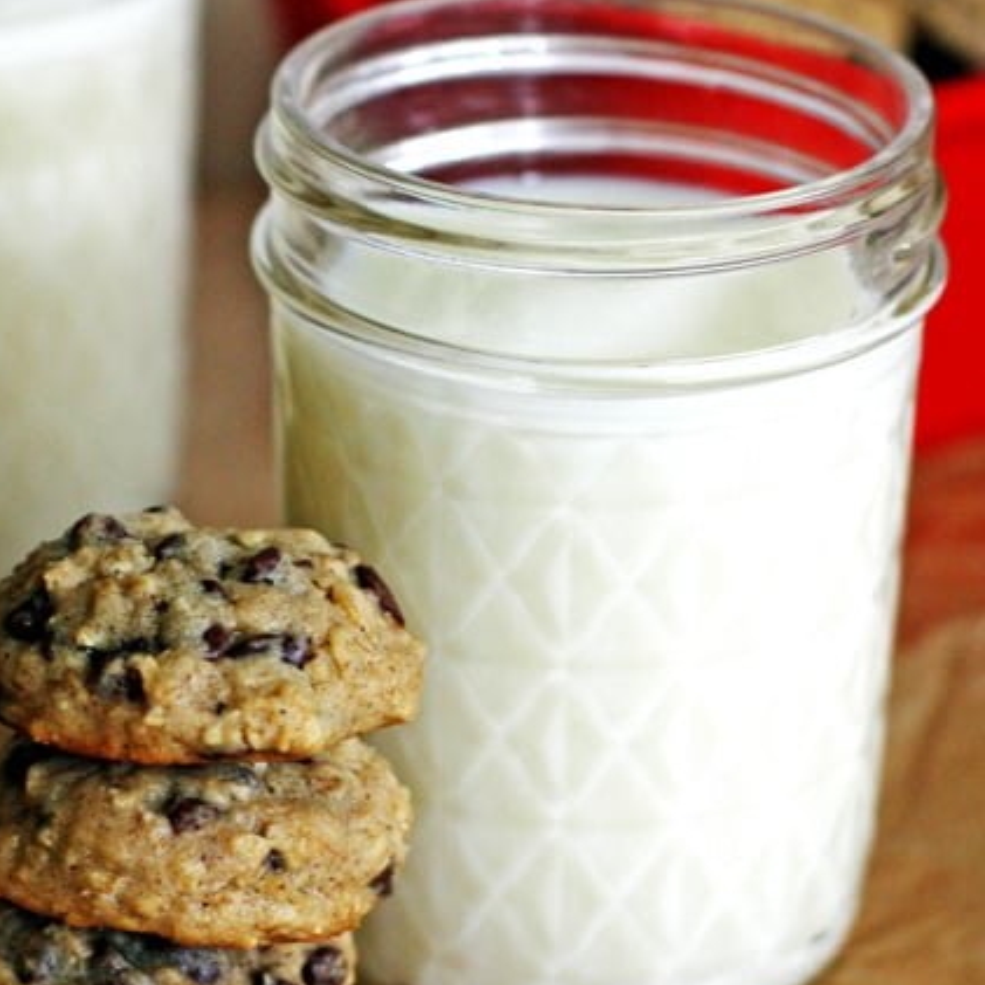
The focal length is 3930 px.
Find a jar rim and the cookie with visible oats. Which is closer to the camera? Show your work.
Jar rim: pixel (642, 52), depth ≈ 43.4 cm
Cookie with visible oats: pixel (188, 843), depth ≈ 36.8 cm
Depths: 36.8 < 43.4
Answer: cookie with visible oats
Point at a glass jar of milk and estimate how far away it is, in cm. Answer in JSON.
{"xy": [611, 478], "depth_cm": 38.7}
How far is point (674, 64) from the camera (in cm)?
43.3
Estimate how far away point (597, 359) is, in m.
0.385
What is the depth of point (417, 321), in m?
0.392
